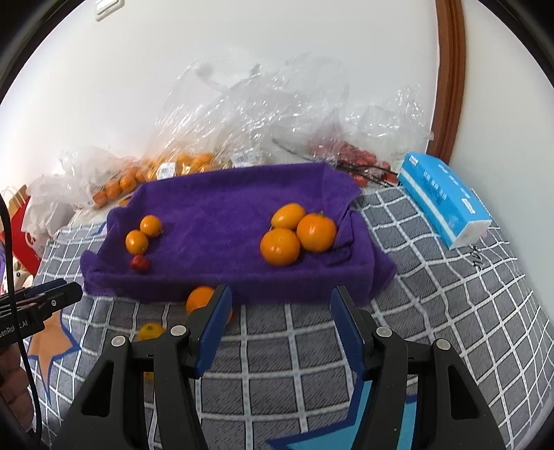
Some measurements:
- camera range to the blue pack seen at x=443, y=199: 21.9 centimetres.
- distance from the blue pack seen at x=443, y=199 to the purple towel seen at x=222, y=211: 31.0 centimetres.
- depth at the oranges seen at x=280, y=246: 21.1 centimetres.
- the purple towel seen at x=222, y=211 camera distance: 29.9 centimetres.
